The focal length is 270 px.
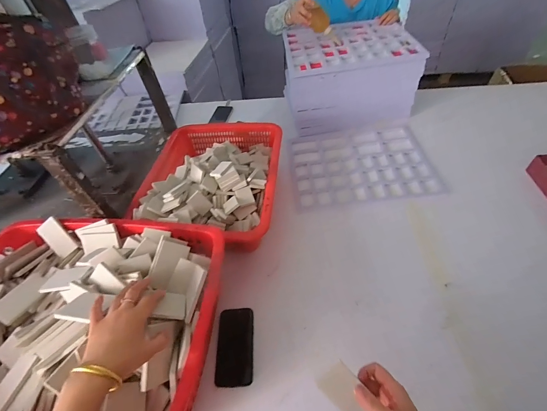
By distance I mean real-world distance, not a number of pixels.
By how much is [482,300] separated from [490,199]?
718 millimetres

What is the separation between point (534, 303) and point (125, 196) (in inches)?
52.88

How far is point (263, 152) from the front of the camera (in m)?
0.852

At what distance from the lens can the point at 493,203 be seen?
152.7 cm

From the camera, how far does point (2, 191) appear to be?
2.832ft

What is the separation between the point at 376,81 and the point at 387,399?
34.77 inches

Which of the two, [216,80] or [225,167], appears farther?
[216,80]

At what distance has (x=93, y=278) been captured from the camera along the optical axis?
1.646ft

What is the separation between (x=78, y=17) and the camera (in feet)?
3.670

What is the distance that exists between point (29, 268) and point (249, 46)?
1.984 meters

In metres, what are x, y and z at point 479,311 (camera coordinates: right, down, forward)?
(0.827, 0.424, 1.102)

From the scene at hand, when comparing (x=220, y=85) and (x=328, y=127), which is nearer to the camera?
(x=328, y=127)

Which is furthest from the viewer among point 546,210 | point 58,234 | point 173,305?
point 546,210

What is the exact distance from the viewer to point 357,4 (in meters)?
1.131

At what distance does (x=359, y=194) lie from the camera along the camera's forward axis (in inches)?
32.72

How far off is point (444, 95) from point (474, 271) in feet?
3.188

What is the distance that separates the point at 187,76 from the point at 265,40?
96.2cm

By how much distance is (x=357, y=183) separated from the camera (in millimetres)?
841

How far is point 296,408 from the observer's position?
1.638ft

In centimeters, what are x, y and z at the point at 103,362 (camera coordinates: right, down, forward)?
(-21.5, 19.7, 34.6)

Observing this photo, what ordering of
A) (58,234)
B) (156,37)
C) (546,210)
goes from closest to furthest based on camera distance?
(58,234) < (546,210) < (156,37)

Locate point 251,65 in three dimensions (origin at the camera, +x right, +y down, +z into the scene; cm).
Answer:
(-17.3, -108.5, 213.1)
